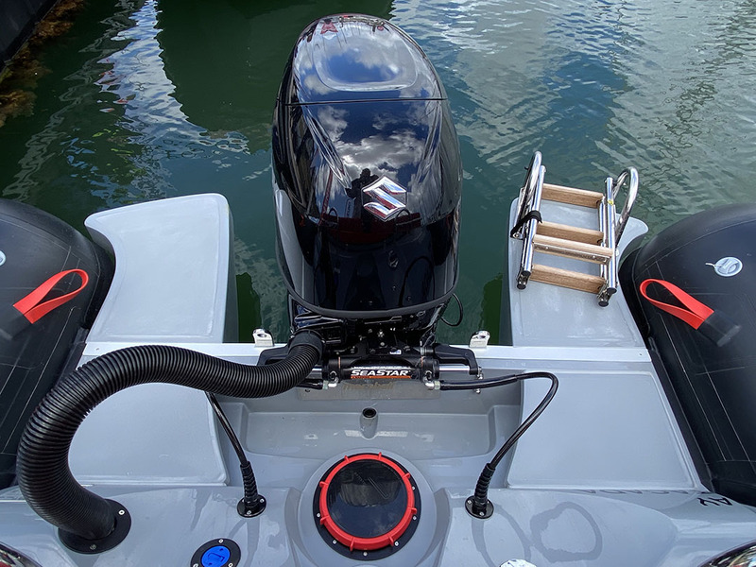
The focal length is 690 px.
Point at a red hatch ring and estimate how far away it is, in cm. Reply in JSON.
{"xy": [377, 539], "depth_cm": 143.3}
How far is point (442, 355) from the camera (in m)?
1.599
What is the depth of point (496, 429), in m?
1.787
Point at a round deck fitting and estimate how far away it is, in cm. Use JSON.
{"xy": [367, 506], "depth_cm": 148.1}
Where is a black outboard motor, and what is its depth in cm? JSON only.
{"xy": [364, 187], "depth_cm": 142.9}
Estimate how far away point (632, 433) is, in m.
1.672
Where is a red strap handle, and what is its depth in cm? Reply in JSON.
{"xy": [42, 290], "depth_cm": 178.8}
